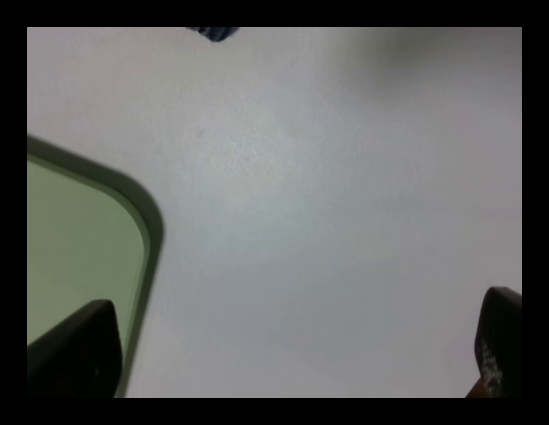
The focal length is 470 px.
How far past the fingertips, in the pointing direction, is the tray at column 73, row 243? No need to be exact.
That'd be 17 centimetres.
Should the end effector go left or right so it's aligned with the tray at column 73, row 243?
Should be left.
